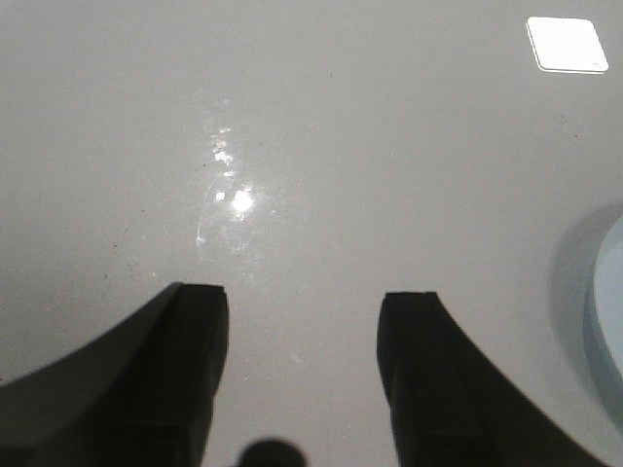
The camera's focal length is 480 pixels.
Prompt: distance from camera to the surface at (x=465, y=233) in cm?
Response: 33.4

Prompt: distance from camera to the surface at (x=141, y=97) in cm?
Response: 37.1

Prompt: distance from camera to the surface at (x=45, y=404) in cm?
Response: 6.9

